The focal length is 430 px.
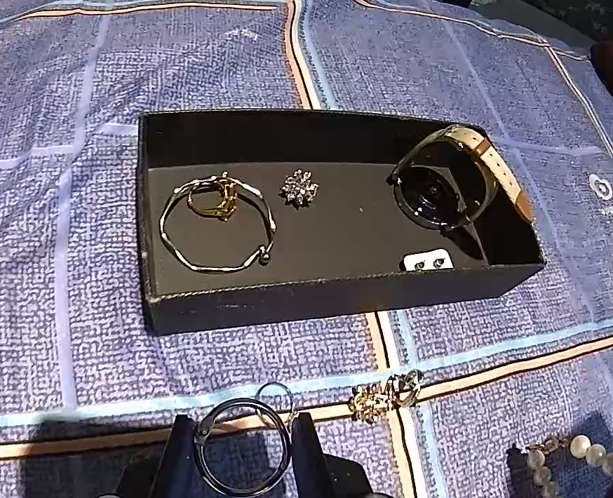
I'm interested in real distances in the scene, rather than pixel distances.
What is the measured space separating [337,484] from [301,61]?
0.279 meters

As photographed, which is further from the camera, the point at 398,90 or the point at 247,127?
the point at 398,90

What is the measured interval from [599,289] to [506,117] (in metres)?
0.155

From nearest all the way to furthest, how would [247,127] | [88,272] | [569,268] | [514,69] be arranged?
[88,272]
[247,127]
[569,268]
[514,69]

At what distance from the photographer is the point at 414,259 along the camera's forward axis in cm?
22.5

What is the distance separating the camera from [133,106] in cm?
22.1

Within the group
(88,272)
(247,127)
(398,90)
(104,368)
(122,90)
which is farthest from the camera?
(398,90)

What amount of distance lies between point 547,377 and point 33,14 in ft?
1.430

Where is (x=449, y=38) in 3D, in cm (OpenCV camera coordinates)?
(13.7, -19.8, 35.3)

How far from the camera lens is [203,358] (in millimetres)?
176

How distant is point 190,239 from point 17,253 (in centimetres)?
8.5

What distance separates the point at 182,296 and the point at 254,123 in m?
0.100

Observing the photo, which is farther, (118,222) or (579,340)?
(579,340)

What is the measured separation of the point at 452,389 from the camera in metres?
0.201

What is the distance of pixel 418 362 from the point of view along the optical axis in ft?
0.670

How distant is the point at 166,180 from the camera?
21.5 cm

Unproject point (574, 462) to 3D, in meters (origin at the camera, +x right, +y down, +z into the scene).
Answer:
(0.159, 0.112, 0.190)

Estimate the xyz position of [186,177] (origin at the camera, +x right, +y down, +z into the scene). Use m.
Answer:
(-0.062, -0.039, 0.219)

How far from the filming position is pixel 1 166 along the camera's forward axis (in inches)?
7.74

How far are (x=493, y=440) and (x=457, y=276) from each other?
8.7 centimetres

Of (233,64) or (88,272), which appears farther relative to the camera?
(233,64)

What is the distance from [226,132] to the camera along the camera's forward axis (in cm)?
20.7

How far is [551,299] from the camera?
0.245 metres
